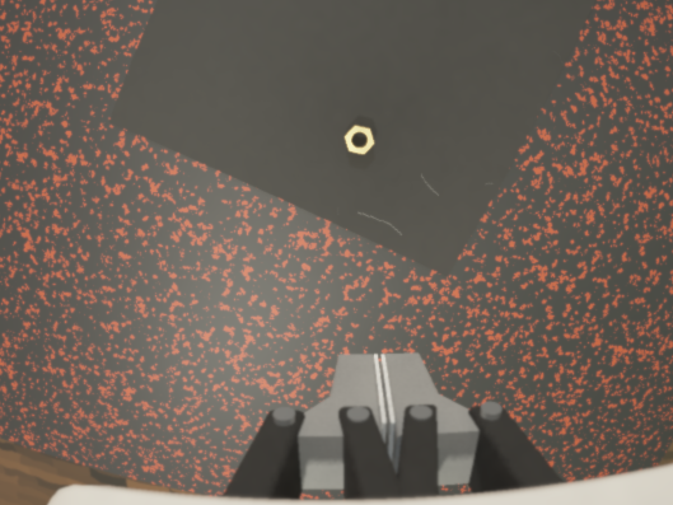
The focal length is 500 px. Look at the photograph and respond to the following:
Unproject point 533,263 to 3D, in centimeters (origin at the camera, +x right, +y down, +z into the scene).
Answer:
(14.3, 0.8, 34.3)

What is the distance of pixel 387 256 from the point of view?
340 millimetres

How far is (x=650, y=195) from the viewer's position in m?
0.325

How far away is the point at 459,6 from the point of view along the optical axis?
0.926ft

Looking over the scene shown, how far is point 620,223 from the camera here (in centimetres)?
33.2

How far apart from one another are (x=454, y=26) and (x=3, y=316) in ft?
1.345

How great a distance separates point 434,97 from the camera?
302 mm

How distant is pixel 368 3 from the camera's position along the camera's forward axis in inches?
11.10

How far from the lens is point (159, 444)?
0.396 m

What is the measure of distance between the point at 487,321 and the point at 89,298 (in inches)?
11.87

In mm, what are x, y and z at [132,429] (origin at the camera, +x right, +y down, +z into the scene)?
(-177, 153, 390)

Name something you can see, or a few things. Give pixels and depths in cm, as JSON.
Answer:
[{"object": "nut", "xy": [363, 148], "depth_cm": 30.4}]

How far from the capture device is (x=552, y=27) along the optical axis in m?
0.285

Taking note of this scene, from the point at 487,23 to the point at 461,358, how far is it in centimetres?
24.1

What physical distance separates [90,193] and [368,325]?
0.722 feet
